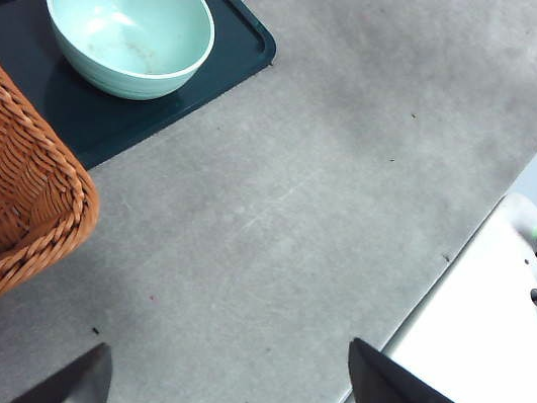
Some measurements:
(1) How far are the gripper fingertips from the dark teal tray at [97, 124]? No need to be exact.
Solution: The gap from the gripper tips to the dark teal tray at [97, 124] is around 28cm.
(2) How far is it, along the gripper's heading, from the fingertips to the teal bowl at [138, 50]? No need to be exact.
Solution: Along where the gripper points, the separation between its tips and the teal bowl at [138, 50] is 32cm.
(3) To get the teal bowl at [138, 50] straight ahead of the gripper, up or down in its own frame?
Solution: For pointing at the teal bowl at [138, 50], the required vertical shift in the tool frame is up.
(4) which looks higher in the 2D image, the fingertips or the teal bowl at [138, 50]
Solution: In the 2D image, the teal bowl at [138, 50] appears higher than the fingertips.
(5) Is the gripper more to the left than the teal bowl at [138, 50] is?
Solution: No
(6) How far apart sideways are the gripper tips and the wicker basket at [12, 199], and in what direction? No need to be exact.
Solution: The arm's lateral step to align the jaws with the wicker basket at [12, 199] is 14cm left.
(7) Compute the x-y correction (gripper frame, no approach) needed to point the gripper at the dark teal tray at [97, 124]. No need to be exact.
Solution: Aligning the claw with the dark teal tray at [97, 124] in the end effector's frame takes 10cm left and 3cm up.
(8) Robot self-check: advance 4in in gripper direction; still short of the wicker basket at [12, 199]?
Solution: Yes
